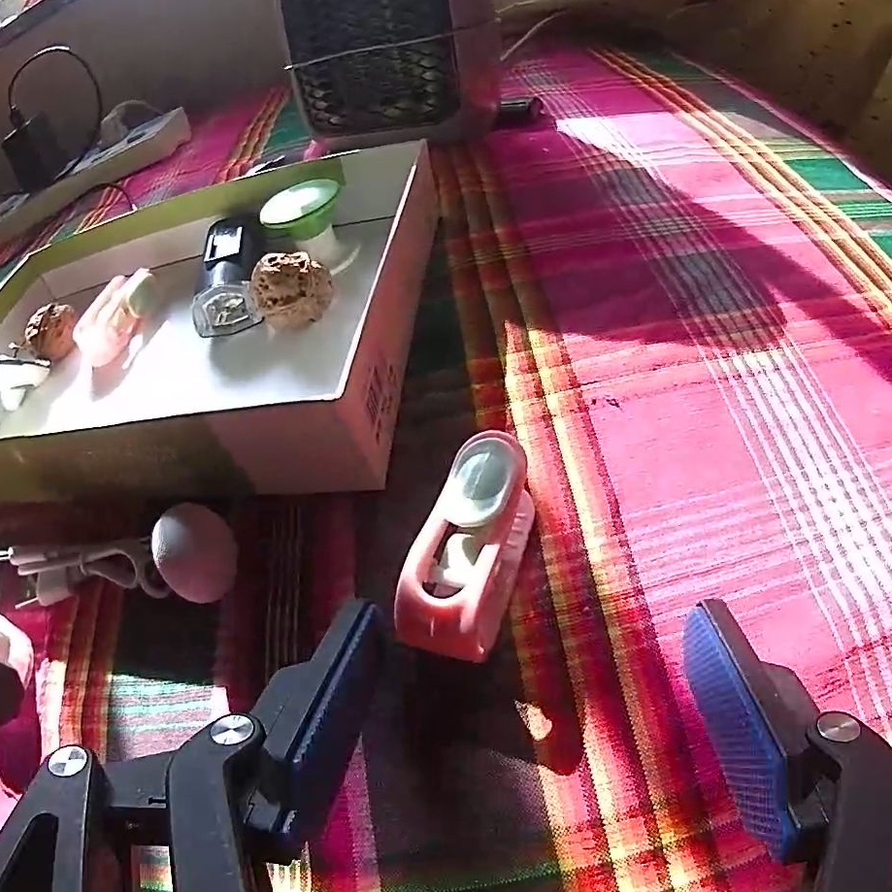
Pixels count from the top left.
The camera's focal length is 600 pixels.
1. Find the true width of the pink oblong gadget at column 468, row 561. Roughly is fine.
2 cm
2. Okay, and how long is the pink oblong gadget at column 468, row 561? Roughly is fine.
5 cm
3. How far away from the viewer does the small fan heater at column 388, row 32 sit? Roughly is fine.
23 cm
4. closest to cam between the pink oblong gadget at column 468, row 561 and the box at column 146, row 459?
the pink oblong gadget
